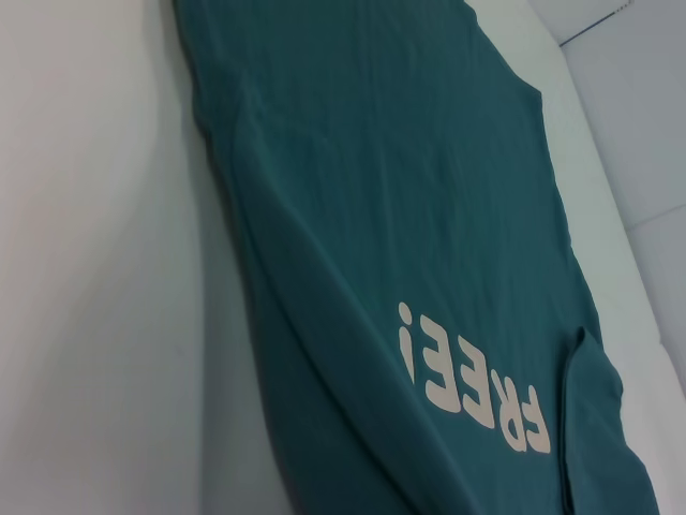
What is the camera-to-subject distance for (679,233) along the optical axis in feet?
3.093

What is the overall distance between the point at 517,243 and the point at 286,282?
343mm

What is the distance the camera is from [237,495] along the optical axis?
0.739ft

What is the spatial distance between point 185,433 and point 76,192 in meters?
0.089

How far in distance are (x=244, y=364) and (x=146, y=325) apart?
4.5 cm

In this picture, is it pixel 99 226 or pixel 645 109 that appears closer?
pixel 99 226

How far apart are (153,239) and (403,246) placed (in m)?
0.185

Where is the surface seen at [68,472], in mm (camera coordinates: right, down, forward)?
(-74, 58, 182)

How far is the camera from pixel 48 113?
226 millimetres

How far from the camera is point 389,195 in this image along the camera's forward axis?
1.325 feet

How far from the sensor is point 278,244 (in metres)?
0.274

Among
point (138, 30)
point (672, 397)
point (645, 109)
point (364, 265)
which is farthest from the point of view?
point (645, 109)

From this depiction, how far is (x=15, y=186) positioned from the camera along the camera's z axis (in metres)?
0.205

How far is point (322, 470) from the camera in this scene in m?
0.252

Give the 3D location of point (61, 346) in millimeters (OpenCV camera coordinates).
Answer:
(-81, 25, 196)

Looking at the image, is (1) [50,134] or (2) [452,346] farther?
(2) [452,346]

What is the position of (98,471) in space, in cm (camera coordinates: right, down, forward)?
(-6.8, 6.0, 18.9)

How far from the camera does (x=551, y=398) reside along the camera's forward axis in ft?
1.583

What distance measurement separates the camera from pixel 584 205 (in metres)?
0.835

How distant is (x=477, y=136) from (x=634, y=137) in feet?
1.843

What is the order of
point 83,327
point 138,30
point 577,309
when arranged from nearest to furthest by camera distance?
1. point 83,327
2. point 138,30
3. point 577,309

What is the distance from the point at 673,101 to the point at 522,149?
46.6 cm

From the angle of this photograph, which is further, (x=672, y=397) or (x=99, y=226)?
(x=672, y=397)
